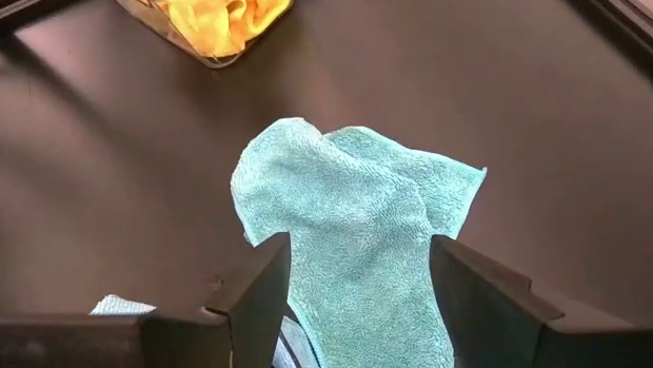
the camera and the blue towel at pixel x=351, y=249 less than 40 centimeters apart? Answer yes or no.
Yes.
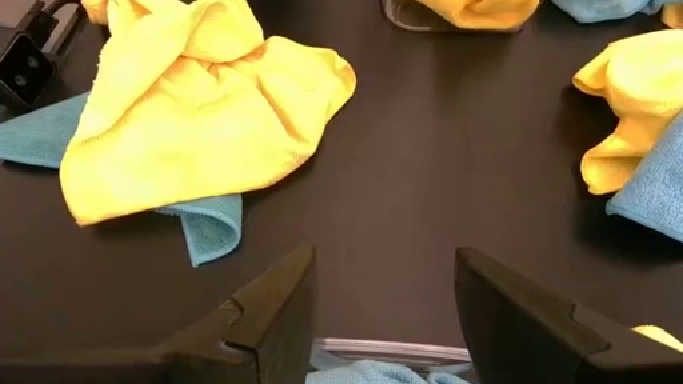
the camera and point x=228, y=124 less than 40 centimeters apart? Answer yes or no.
Yes.
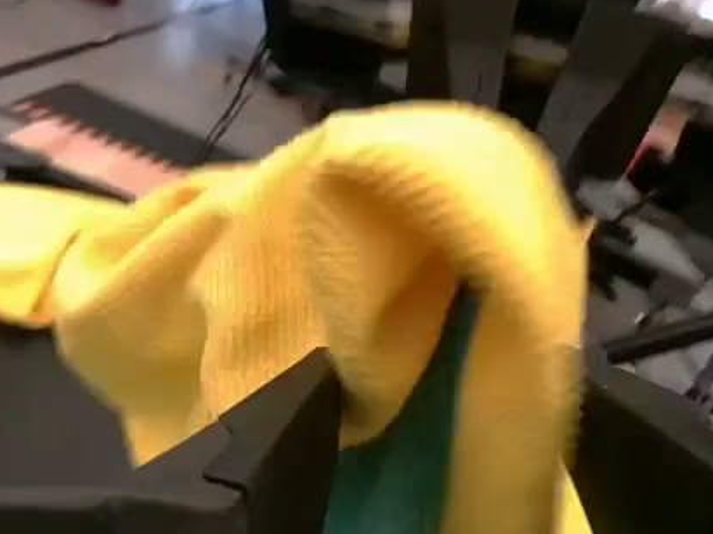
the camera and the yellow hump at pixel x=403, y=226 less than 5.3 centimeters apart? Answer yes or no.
No.
